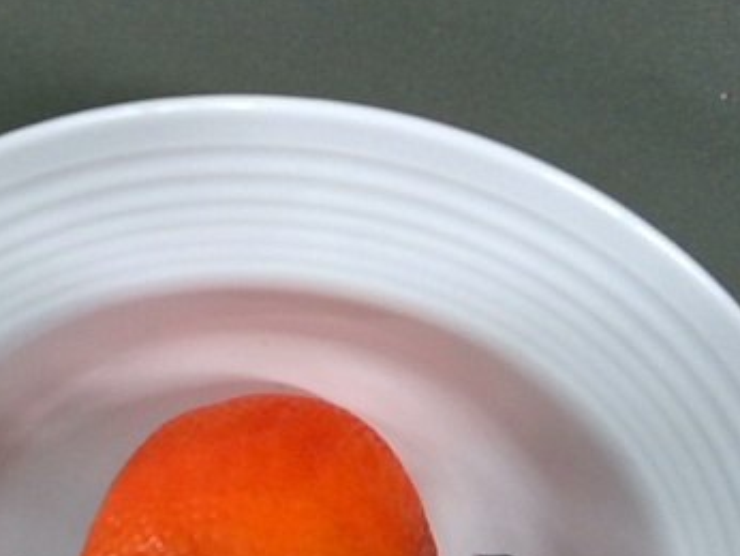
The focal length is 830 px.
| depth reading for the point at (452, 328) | 142 mm |
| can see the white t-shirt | no |
